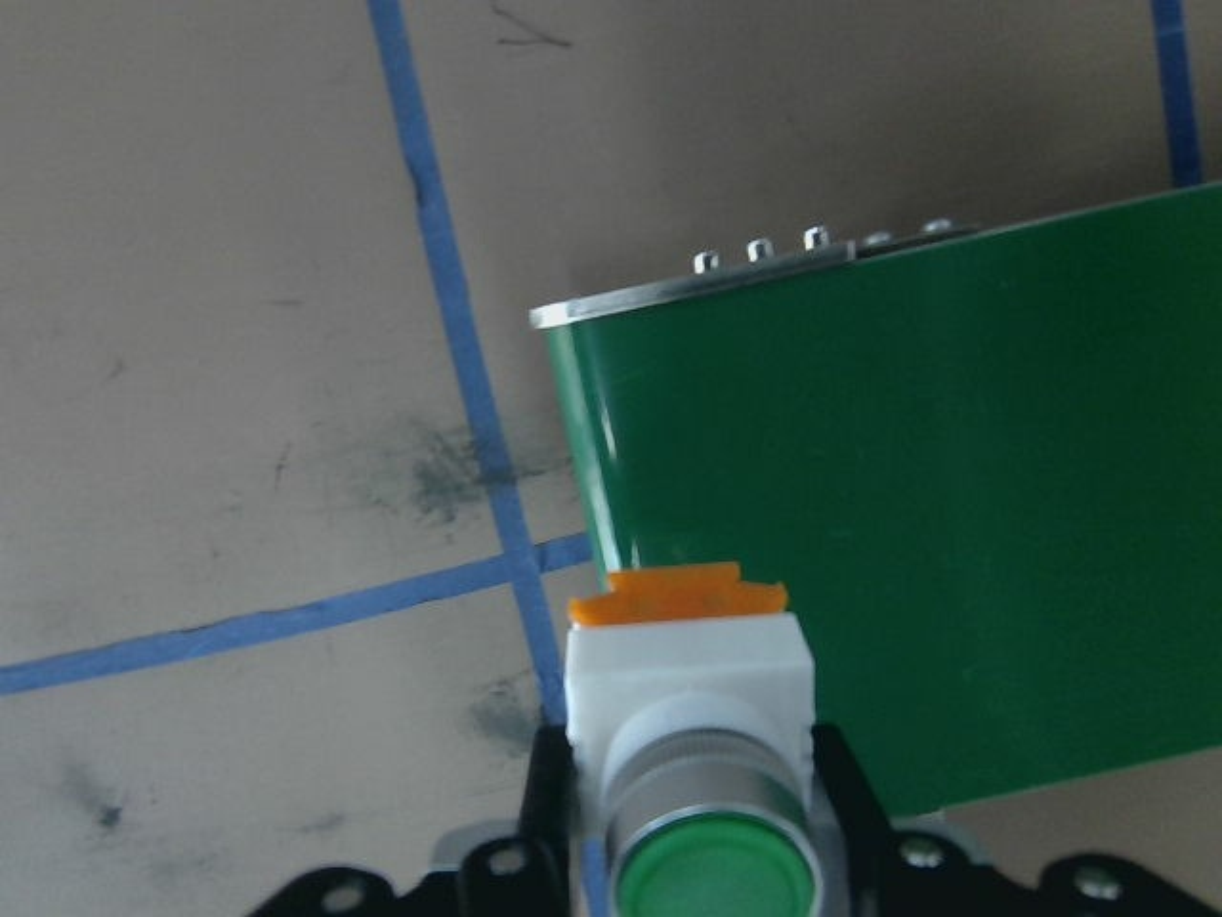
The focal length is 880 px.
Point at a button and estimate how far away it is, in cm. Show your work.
Position in the image: (684, 711)
Opposite edges: (571, 758), (811, 736)
Apparent size = sqrt((811 - 571)**2 + (758 - 736)**2) = 241 px
True size ~ 3.6 cm
Depth = focal length * true size / apparent size = 880 * 3.6 / 241 = 13.1 cm
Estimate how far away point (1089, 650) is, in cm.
23.6
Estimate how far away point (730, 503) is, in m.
0.23
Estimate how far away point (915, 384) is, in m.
0.23
